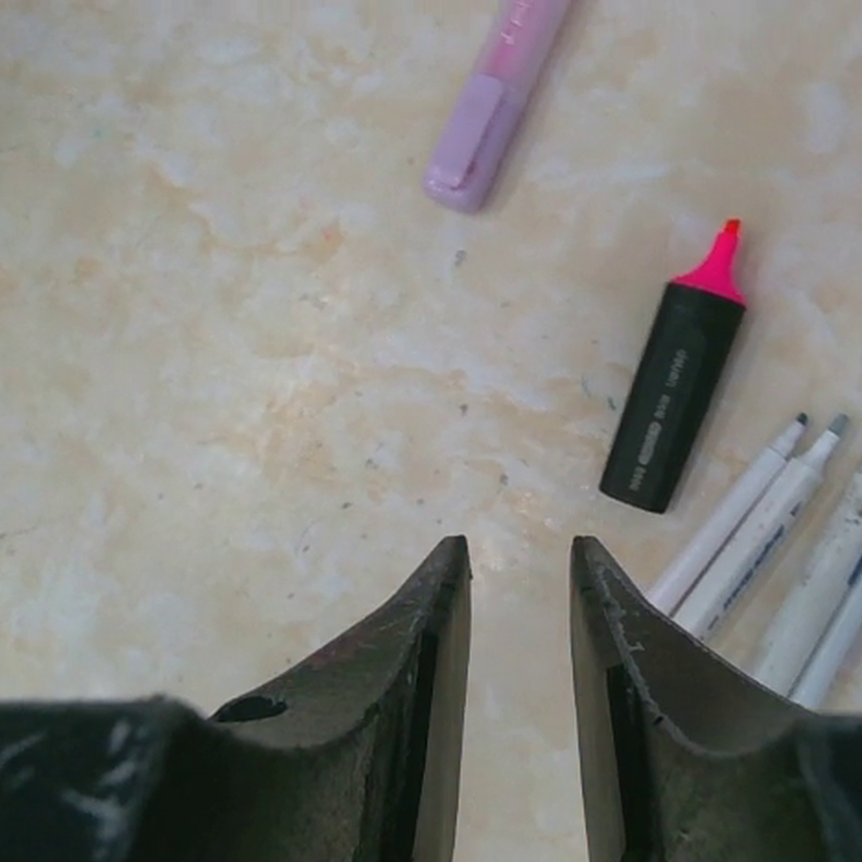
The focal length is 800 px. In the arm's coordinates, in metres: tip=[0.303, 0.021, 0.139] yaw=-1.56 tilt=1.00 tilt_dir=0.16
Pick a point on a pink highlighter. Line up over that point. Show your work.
Pink highlighter: pixel (490, 105)
Going straight down, the gripper lands at: (612, 548)
Gap right in the picture: about -0.039 m
Gap up in the picture: about 0.153 m
Picture right, in the arm's axes = (cos(yaw), sin(yaw)) = (cos(-1.56), sin(-1.56)) = (0.011, -1.000)
Picture up, in the arm's axes = (-sin(yaw), cos(yaw)) = (1.000, 0.011)
Move = gap right * picture right + gap up * picture up = -0.039 * (0.011, -1.000) + 0.153 * (1.000, 0.011) = (0.153, 0.041) m
New position = tip + move = (0.303, 0.021) + (0.153, 0.041) = (0.456, 0.062) m
Distance to move = sqrt(0.153^2 + 0.041^2) = 0.158 m
Lined up already (within 0.02 m)? 0.158 >= 0.02, so no
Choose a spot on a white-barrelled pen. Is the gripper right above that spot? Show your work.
White-barrelled pen: pixel (695, 557)
Going straight down, the gripper lands at: (612, 548)
Gap right in the picture: about 0.028 m
Gap up in the picture: about -0.002 m
Picture right, in the arm's axes = (cos(yaw), sin(yaw)) = (cos(-1.56), sin(-1.56)) = (0.011, -1.000)
Picture up, in the arm's axes = (-sin(yaw), cos(yaw)) = (1.000, 0.011)
Move = gap right * picture right + gap up * picture up = 0.028 * (0.011, -1.000) + (-0.002) * (1.000, 0.011) = (-0.002, -0.028) m
New position = tip + move = (0.303, 0.021) + (-0.002, -0.028) = (0.301, -0.007) m
Distance to move = sqrt((-0.002)^2 + (-0.028)^2) = 0.028 m
Lined up (within 0.02 m)? 0.028 >= 0.02, so no
